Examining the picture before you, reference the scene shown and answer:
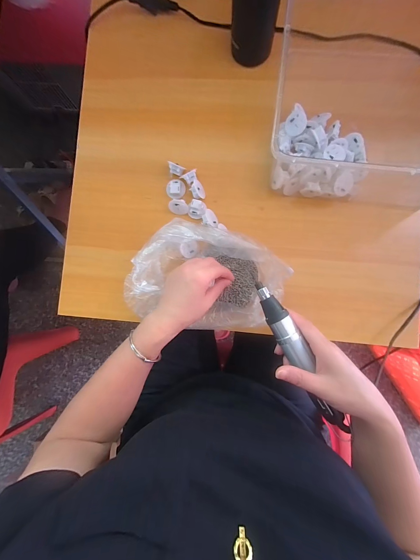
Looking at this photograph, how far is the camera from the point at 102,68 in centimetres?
44.9

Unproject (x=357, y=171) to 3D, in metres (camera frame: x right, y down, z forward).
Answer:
(0.236, -0.173, 0.377)

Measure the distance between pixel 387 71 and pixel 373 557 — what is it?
2.140 feet

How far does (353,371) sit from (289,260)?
0.197 meters

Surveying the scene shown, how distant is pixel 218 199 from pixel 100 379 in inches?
13.05

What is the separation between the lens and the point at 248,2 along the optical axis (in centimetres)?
34.8

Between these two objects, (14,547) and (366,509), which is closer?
(14,547)

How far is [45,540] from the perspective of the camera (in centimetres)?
16.7

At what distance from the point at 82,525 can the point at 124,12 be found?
2.455 feet

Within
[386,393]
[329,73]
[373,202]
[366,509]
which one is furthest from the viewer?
[386,393]

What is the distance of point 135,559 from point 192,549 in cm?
4.0

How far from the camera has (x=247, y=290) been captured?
0.376m

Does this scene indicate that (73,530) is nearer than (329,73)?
Yes

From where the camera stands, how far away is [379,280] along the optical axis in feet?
1.293

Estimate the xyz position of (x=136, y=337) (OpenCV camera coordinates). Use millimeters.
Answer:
(-97, 76, 311)

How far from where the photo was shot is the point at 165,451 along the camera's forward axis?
0.211 m

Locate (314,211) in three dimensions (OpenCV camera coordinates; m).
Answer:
(0.180, -0.117, 0.404)

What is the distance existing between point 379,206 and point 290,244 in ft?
0.518

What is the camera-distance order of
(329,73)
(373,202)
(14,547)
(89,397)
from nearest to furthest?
(14,547) < (89,397) < (373,202) < (329,73)

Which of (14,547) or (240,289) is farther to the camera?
(240,289)

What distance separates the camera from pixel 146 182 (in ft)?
1.455

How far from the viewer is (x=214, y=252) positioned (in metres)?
0.371

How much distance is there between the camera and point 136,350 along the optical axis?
1.001ft
